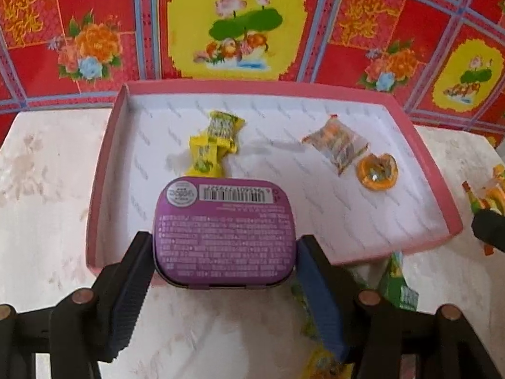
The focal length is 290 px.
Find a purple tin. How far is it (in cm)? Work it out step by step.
Location: (221, 232)
Edge pixels: (153, 232), (294, 232)
Size in pixels = 294 − 153 = 141 px
True size ≈ 5.6 cm
Depth = focal length × true size / size in pixels = 290 × 5.6 / 141 = 11.5 cm
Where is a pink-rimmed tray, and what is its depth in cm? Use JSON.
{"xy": [356, 224], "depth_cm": 21.2}
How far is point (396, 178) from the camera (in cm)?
22.5
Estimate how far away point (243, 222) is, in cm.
11.3
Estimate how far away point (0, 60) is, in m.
0.211
